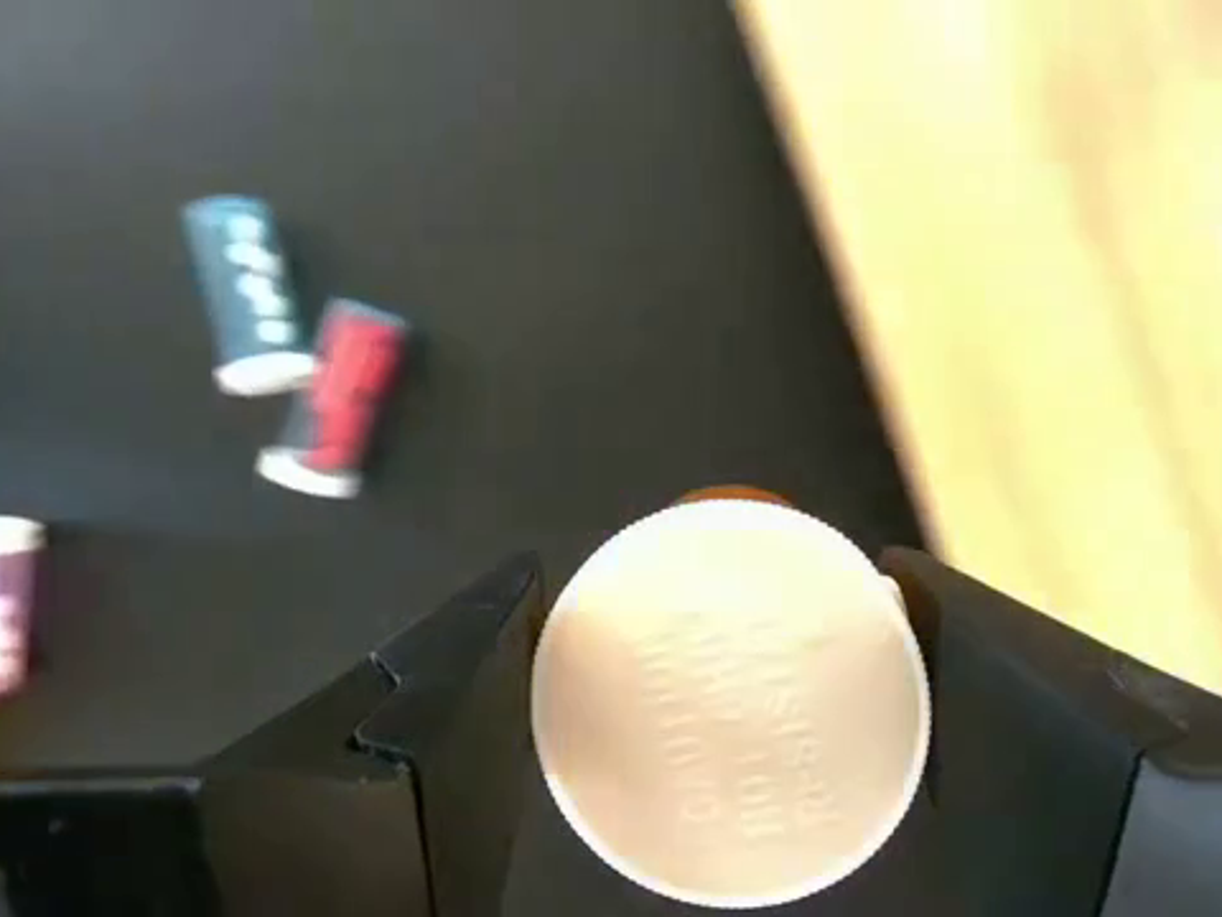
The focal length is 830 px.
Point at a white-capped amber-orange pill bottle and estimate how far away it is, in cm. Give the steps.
Position in the image: (731, 701)
Edge pixels: (540, 765), (918, 644)
Size in pixels = √((918 - 540)² + (765 - 644)²) = 397 px
True size ≈ 4.4 cm
Distance from the camera = focal length · true size / size in pixels = 830 · 4.4 / 397 = 9.2 cm
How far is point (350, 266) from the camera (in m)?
0.29
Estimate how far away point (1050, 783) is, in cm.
6.9
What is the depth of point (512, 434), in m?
0.28
